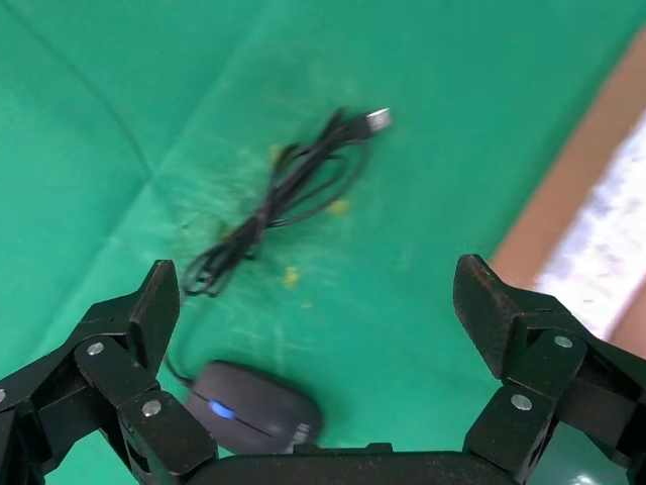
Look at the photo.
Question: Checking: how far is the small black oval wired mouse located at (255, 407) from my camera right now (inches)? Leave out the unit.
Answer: 12.4

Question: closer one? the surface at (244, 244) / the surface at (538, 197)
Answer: surface at (244, 244)

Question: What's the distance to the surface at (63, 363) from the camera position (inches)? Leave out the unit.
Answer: 3.7

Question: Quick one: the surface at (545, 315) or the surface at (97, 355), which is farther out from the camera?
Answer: surface at (545, 315)

